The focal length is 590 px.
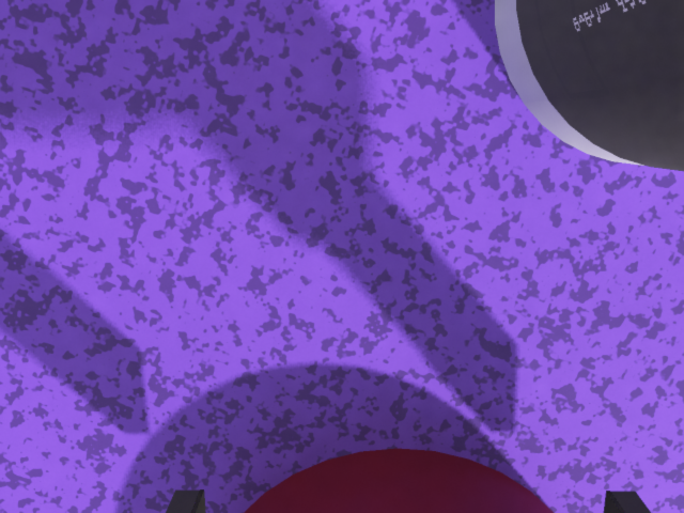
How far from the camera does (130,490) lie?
13.6 cm

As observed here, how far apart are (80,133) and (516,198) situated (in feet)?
0.29

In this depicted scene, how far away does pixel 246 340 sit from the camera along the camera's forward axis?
0.421 feet

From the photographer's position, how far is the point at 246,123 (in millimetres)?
118

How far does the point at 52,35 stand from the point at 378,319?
0.283 feet

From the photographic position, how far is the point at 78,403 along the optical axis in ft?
0.43

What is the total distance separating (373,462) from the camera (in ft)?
0.42

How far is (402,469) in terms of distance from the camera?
0.12m

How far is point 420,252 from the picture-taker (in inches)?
4.87

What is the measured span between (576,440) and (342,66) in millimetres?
96

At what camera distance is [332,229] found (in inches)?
4.84

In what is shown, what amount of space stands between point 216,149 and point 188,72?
0.02m

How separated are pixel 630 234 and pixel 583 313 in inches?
0.75

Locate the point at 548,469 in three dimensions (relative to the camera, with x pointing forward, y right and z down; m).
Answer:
(0.134, 0.047, 0.048)

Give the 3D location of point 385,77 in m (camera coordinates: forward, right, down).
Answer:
(0.116, 0.009, -0.035)

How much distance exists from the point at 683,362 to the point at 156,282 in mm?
115

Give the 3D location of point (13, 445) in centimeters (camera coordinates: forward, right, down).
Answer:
(13.4, -7.4, 4.3)

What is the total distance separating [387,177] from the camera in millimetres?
121
